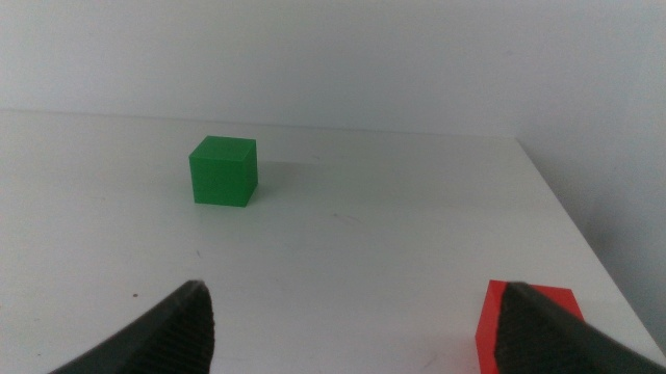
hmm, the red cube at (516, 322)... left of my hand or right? It's right for the red cube at (516, 322).
